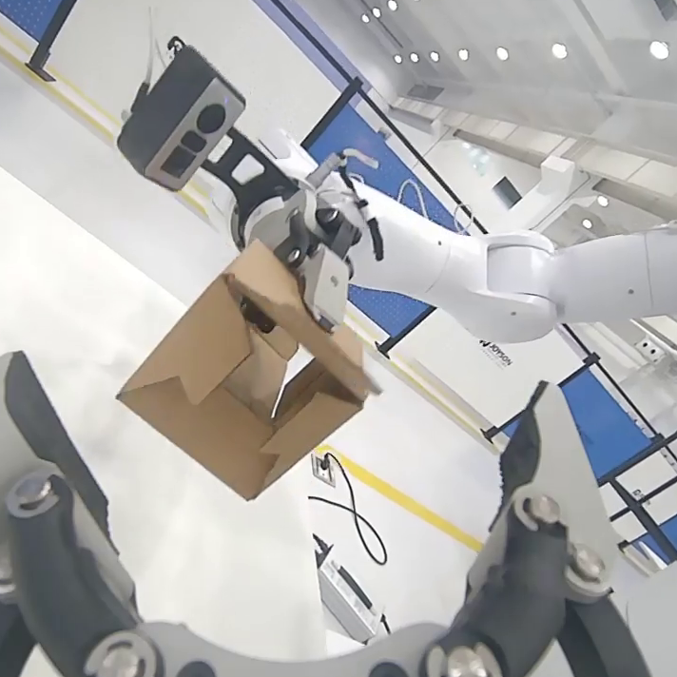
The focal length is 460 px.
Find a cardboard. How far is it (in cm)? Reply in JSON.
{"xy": [209, 389], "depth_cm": 18.5}
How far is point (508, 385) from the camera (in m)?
3.93
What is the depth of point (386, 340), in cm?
366.8
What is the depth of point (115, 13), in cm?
235.9
